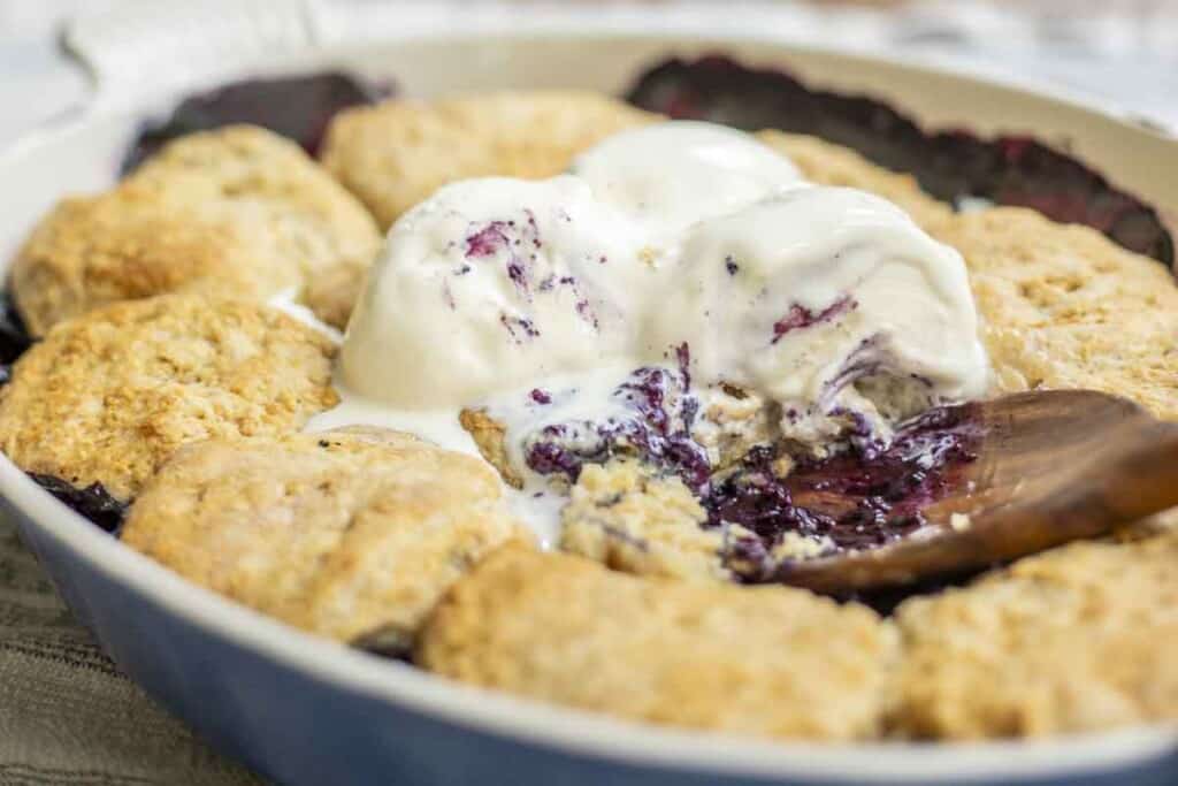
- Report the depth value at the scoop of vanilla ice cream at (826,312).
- Approximately 36.5 centimeters.
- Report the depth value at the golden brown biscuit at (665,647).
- Approximately 29.4 centimeters.
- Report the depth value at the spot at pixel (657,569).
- Approximately 32.6 centimeters.
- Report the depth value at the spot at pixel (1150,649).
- Approximately 29.2 centimeters.
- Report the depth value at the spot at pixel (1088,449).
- Approximately 34.1 centimeters.
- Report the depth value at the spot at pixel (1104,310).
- Approximately 38.8 centimeters.
